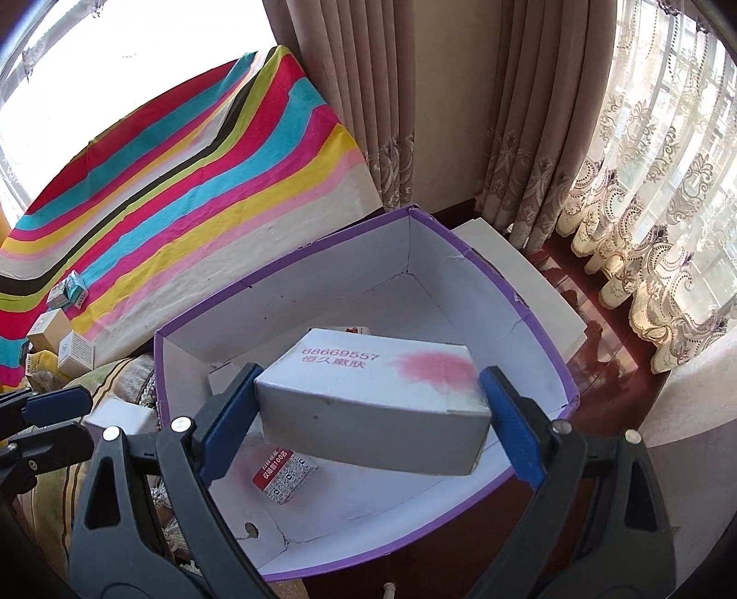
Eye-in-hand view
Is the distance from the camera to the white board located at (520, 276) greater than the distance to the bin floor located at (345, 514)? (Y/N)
Y
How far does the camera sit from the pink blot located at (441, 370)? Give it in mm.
Estimated at 113 millimeters.
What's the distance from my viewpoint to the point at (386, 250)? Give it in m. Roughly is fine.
0.31 meters or so.
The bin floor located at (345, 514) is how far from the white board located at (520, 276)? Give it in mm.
Around 360 millimeters, point to point.
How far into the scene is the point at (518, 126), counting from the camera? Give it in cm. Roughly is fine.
It's roughly 64 centimeters from the lens.
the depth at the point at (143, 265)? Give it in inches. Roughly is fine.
Maybe 11 inches.
